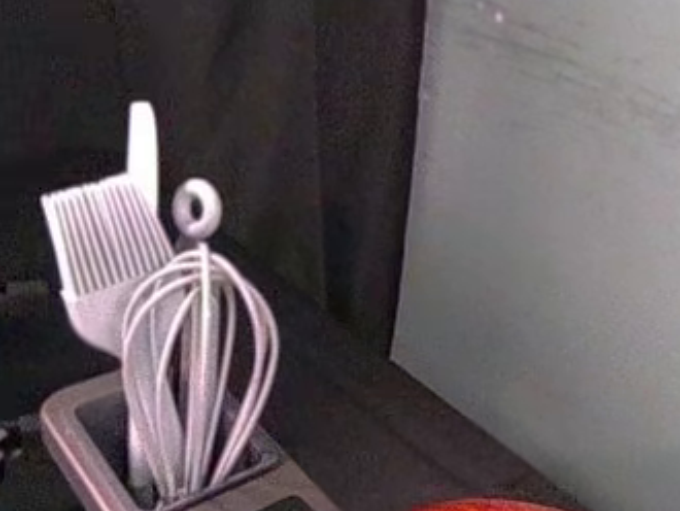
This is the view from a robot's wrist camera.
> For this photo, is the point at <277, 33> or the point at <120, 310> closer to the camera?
the point at <120, 310>
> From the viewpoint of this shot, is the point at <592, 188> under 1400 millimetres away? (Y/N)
Y
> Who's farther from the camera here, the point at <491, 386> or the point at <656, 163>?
the point at <491, 386>
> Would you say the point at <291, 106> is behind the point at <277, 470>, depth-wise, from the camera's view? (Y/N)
Y
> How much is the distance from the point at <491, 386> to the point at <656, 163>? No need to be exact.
around 367 millimetres
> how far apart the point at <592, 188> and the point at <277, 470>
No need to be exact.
around 570 millimetres
